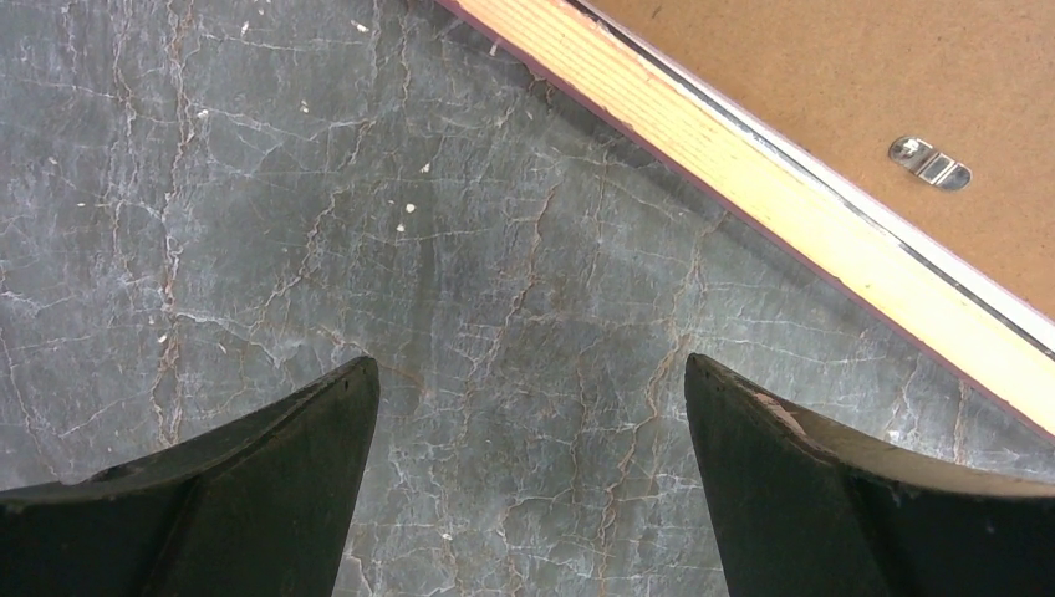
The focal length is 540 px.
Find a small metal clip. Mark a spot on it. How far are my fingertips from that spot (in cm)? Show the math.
Where the fingertips would meet: pixel (529, 367), depth ≈ 14.9 cm
Small metal clip: pixel (913, 152), depth ≈ 16.2 cm
Forward = object depth - fingertip depth = 16.2 - 14.9 = 1.3 cm
Right of the fingertips ≈ 11.6 cm
Down from the fingertips ≈ -6.3 cm
Total distance = √(forward² + right² + down²) = √(1.3² + 11.6² + (-6.3)²) = 13.3 cm
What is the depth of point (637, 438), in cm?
18.8
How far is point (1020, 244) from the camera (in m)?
0.166
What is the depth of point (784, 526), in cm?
8.9
